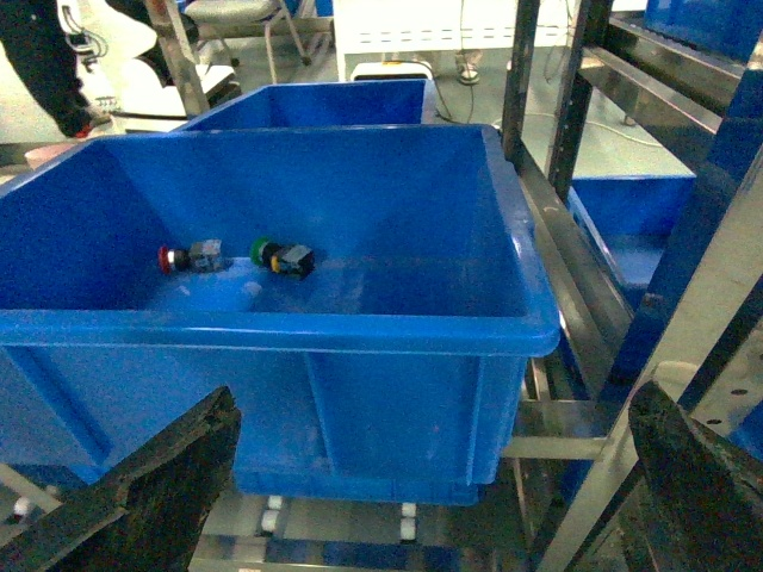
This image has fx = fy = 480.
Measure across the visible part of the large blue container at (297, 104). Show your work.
Real size ≈ 35.4 cm
Opposite edges: (216, 108), (434, 100)
Size in the image = √((434 − 216)² + (108 − 100)²) = 218 px
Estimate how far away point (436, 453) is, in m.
0.331
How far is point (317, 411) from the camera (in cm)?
30.7
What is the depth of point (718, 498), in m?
0.075
